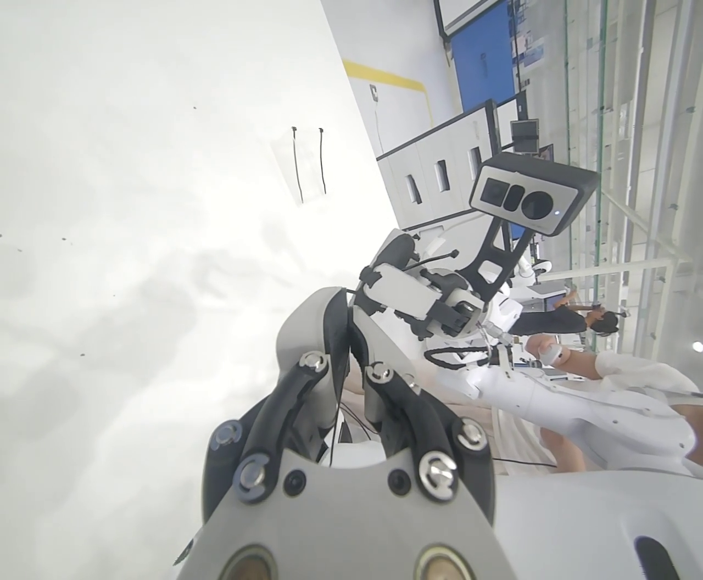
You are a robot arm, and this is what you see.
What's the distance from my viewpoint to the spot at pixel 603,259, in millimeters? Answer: 3804 mm
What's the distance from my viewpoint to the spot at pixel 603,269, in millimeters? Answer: 3533 mm
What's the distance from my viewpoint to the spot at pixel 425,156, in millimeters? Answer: 1037 mm
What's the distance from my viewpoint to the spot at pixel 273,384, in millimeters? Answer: 321 mm
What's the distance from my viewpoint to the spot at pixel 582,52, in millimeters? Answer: 2987 mm
